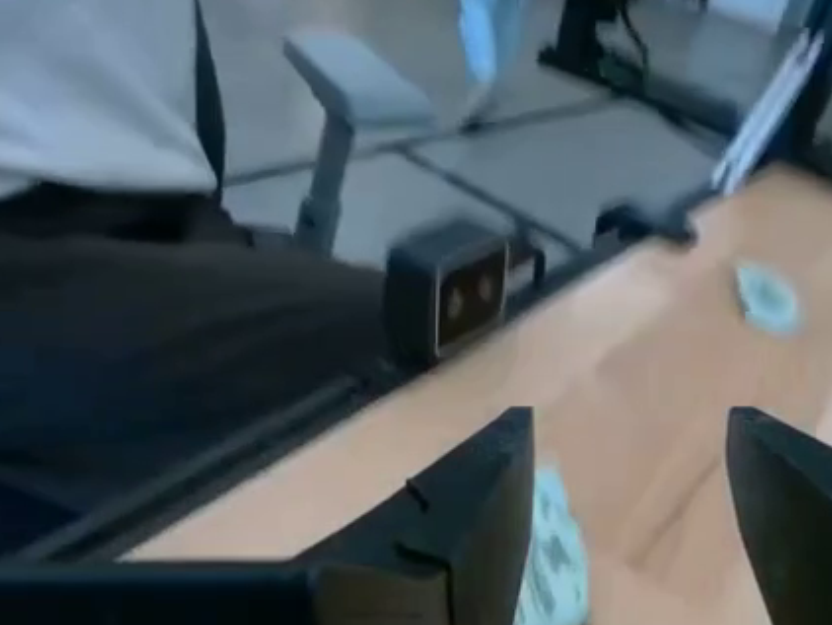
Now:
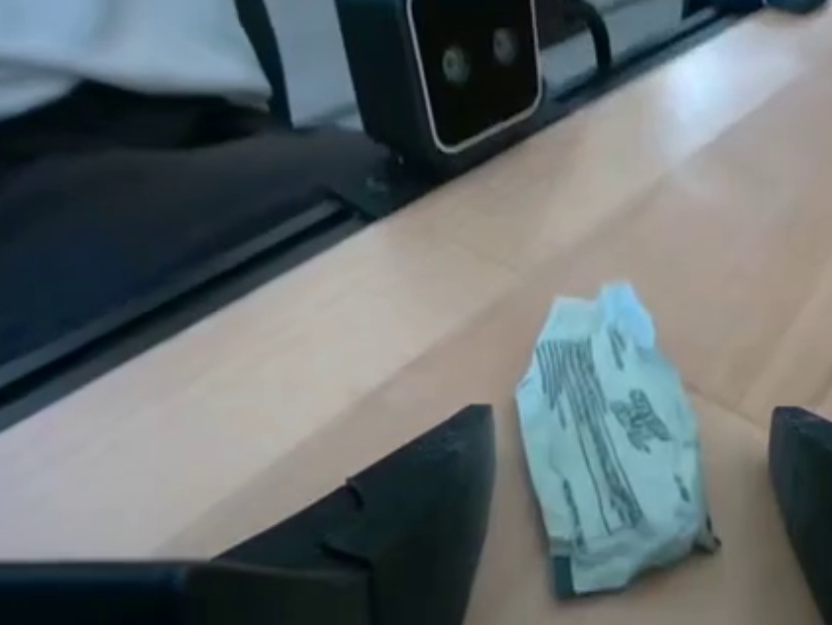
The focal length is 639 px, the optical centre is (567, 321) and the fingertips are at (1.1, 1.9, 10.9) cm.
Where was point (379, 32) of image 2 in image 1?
[417, 287]
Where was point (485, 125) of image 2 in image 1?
[462, 332]
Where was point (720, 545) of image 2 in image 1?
out of view
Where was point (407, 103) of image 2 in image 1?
[423, 330]
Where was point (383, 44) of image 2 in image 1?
[417, 294]
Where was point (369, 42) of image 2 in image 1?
[407, 290]
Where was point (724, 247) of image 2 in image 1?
[610, 438]
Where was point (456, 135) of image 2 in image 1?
[444, 341]
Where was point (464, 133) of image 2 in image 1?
[449, 339]
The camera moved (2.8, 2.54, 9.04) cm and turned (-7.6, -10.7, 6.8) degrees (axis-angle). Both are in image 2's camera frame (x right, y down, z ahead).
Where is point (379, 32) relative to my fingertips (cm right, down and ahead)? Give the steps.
Match in image 1: (417, 287)
Lens distortion: small
With the camera's turn undone = (417, 287) rotated by (7.6, 10.7, -6.8) degrees = (530, 214)
Disparity in y = 214 − 32 = 182 px
Pixels from centre = 214 − 321 = -107 px
Depth = (focal length × move down − pixels from centre × move ahead) / disparity = (639 × 2.54 − (-107) × 9.04) / 182 = (1623.06 − (-967.28)) / 182 = 2590.34 / 182 = 14.2 cm
Right of the camera = (x − centre x) × depth / focal length = (379 − 567) × 14.2 / 639 = -4.2 cm
Down from the camera = (y − centre y) × depth / focal length = (32 − 321) × 14.2 / 639 = -6.4 cm
From the fingertips = (right, down, depth) − fingertips = (-4.2, -6.4, 14.2) − (1.1, 1.9, 10.9) = (-5.3, -8.3, 3.3) cm
Would the fingertips close on that exact spot? no
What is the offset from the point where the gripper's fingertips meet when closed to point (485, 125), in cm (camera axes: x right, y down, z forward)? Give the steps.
Match in image 1: (462, 332)
Lens distortion: small
With the camera's turn undone = (462, 332) rotated by (7.6, 10.7, -6.8) degrees = (579, 253)
Disparity in y = 253 − 125 = 128 px
Pixels from centre = 253 − 321 = -68 px
Depth = (focal length × move down − pixels from centre × move ahead) / disparity = (639 × 2.54 − (-68) × 9.04) / 128 = (1623.06 − (-614.72)) / 128 = 2237.78 / 128 = 17.5 cm
Right of the camera = (x − centre x) × depth / focal length = (485 − 567) × 17.5 / 639 = -2.2 cm
Down from the camera = (y − centre y) × depth / focal length = (125 − 321) × 17.5 / 639 = -5.4 cm
From the fingertips = (right, down, depth) − fingertips = (-2.2, -5.4, 17.5) − (1.1, 1.9, 10.9) = (-3.3, -7.3, 6.6) cm
Would the fingertips close on that exact spot? no
